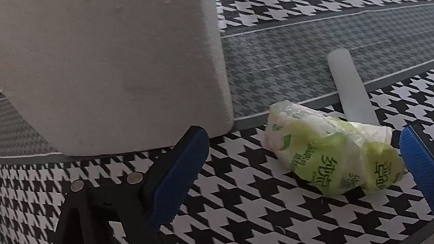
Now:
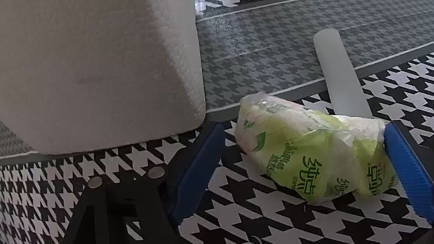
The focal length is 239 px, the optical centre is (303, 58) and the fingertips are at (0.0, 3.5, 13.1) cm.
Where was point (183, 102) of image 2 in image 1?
[219, 110]
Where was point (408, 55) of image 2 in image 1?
[410, 71]
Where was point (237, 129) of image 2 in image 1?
[267, 132]
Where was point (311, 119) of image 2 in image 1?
[329, 124]
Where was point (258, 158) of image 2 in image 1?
[284, 155]
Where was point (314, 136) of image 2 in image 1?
[332, 138]
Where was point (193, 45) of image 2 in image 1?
[223, 60]
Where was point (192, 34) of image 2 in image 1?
[221, 51]
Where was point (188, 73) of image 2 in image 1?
[225, 84]
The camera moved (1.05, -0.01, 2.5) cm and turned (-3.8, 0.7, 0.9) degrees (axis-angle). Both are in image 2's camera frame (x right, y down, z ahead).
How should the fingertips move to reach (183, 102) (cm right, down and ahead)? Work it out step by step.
Same point in image 1: (219, 110)
Lens distortion: too large to triangulate
Depth by eye ≈ 11.2 cm
Right of the camera ≈ -6.3 cm
Down from the camera ≈ 2.3 cm
Offset = (right, down, depth) − fingertips = (-6.3, 2.3, 11.2) − (0.0, 3.5, 13.1) = (-6.3, -1.2, -1.9) cm
Would the fingertips close on that exact spot? no
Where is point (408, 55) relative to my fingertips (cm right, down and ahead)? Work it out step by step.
Same point in image 1: (410, 71)
Lens distortion: small
With the camera's turn undone = (410, 71) rotated by (3.8, -0.7, -0.9) degrees = (406, 53)
Disparity in x = 406 − 408 = -2 px, too small to triangulate
Depth by eye ≈ 19.5 cm
Right of the camera ≈ 9.1 cm
Down from the camera ≈ -0.3 cm
Offset = (right, down, depth) − fingertips = (9.1, -0.3, 19.5) − (0.0, 3.5, 13.1) = (9.1, -3.8, 6.4) cm
Would the fingertips close on that exact spot? no
